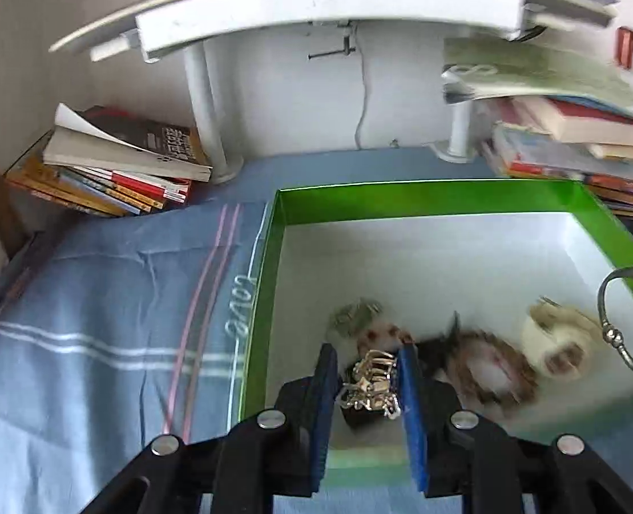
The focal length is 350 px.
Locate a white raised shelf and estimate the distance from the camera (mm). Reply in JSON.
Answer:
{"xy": [330, 10], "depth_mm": 166}

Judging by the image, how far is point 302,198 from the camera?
27.1cm

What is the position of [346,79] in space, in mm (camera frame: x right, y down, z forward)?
(35, -250, 448)

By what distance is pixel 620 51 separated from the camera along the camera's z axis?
1.131 feet

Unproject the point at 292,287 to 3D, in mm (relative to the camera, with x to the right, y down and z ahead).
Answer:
(-18, 22, 257)

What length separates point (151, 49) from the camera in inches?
7.06

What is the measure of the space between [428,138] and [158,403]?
49.9cm

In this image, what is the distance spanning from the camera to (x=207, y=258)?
32.8 centimetres

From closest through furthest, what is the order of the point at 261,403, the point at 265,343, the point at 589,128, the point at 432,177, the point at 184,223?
1. the point at 261,403
2. the point at 265,343
3. the point at 589,128
4. the point at 184,223
5. the point at 432,177

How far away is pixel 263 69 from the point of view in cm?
44.0

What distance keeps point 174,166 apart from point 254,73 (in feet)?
0.591

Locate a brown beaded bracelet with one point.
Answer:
[490, 373]

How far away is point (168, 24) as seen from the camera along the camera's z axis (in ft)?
0.550

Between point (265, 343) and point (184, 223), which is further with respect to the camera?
point (184, 223)

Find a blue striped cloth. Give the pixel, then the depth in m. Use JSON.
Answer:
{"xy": [97, 337], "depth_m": 0.264}

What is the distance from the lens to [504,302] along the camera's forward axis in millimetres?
243

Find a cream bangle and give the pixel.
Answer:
(559, 343)

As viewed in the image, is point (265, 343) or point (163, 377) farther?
point (163, 377)

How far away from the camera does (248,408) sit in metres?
0.141

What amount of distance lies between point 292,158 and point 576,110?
1.235 ft

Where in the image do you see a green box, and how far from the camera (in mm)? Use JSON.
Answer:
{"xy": [421, 197], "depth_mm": 267}

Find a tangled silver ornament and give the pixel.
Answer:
(369, 389)

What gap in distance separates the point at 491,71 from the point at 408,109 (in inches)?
9.73
